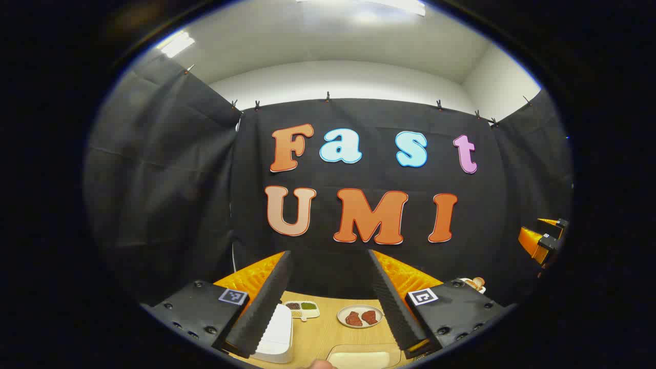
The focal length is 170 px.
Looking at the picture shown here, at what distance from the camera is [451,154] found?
0.717 metres

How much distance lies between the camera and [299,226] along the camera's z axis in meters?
0.842

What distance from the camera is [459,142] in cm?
70.6

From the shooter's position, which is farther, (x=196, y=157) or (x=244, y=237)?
(x=244, y=237)

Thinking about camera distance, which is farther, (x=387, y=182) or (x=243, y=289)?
(x=387, y=182)

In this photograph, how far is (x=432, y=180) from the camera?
71.6cm

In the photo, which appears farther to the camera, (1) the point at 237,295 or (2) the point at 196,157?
(2) the point at 196,157

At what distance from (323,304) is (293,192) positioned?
0.703m

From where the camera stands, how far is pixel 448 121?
77.2cm

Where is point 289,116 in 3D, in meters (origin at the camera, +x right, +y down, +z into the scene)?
(-0.259, -0.542, 0.999)

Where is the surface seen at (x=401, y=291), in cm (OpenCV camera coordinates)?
(4.2, 6.7, 6.8)

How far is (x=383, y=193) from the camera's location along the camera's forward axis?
76.2cm

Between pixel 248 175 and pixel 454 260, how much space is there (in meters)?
1.396

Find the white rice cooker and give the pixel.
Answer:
[275, 333]

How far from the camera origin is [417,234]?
67.8 cm

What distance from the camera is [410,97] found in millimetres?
1366

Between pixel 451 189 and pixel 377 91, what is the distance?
4.375ft

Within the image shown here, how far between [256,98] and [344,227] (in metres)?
1.706
